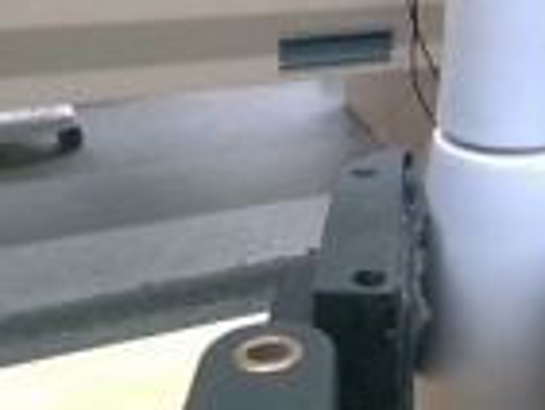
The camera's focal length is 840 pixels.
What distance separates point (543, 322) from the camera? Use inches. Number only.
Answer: 3.6
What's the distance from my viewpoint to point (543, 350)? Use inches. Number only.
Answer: 3.7
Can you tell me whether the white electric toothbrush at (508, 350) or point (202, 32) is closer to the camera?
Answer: white electric toothbrush at (508, 350)
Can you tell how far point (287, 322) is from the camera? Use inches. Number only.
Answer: 3.0
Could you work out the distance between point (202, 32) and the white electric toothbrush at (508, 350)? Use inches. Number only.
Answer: 53.0
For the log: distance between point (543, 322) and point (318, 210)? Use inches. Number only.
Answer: 63.9
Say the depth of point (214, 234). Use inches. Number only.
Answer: 64.7
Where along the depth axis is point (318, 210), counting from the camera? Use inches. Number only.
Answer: 67.4
